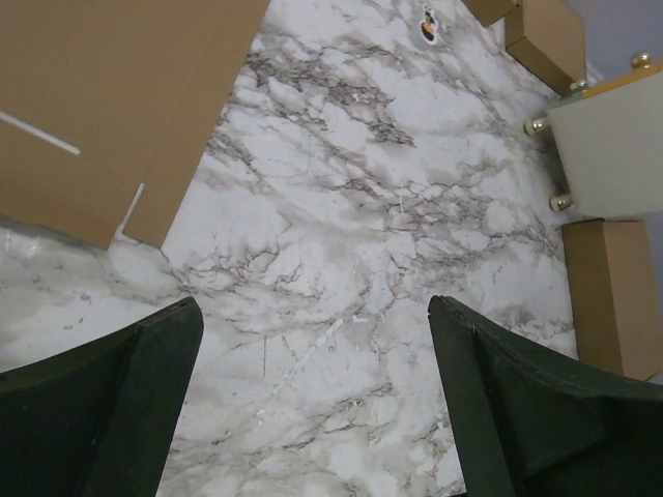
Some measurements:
Estimate how far from the lens pixel (147, 319) is.
(A) 184mm
(B) 117mm
(C) 74mm
(D) 288mm
(B) 117mm
Now find how far pixel (367, 72) is from pixel (617, 197).
(A) 379mm
(B) 190mm
(C) 95mm
(D) 47mm
(A) 379mm
Order pixel (367, 72) and pixel (107, 205) by distance to the camera: which is closest?
(A) pixel (107, 205)
(B) pixel (367, 72)
(A) pixel (107, 205)
Tell me the distance from the viewpoint to pixel (59, 392).
(A) 104mm
(B) 71mm
(B) 71mm
Could you estimate how far pixel (309, 352) is from the camera?
(A) 350mm
(B) 164mm
(C) 1600mm
(D) 749mm
(A) 350mm
